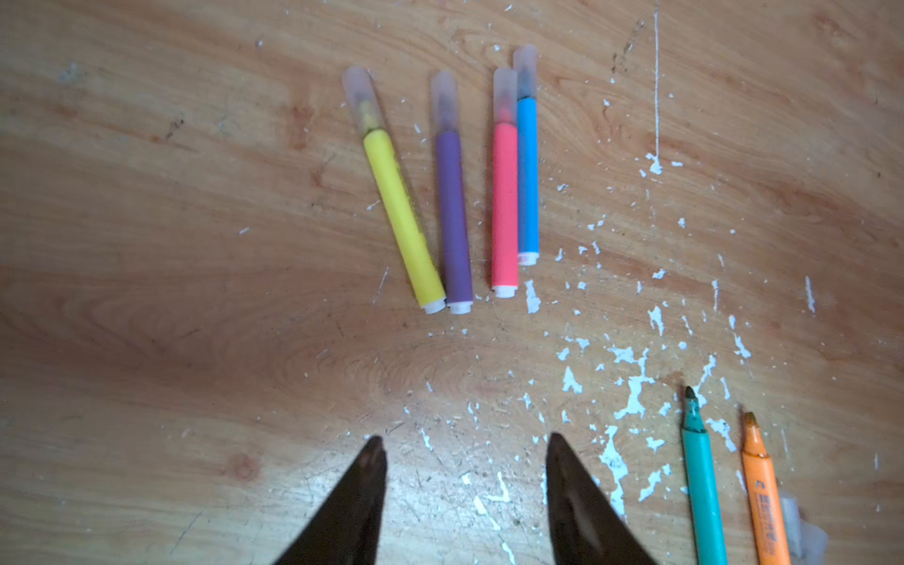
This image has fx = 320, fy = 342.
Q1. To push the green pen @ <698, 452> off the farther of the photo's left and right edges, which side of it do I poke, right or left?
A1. right

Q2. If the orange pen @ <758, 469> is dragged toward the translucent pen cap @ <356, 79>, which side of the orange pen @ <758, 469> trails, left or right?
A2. right

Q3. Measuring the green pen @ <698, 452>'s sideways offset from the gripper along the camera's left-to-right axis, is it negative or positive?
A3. positive

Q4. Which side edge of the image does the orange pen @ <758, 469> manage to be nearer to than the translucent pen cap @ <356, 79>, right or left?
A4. right

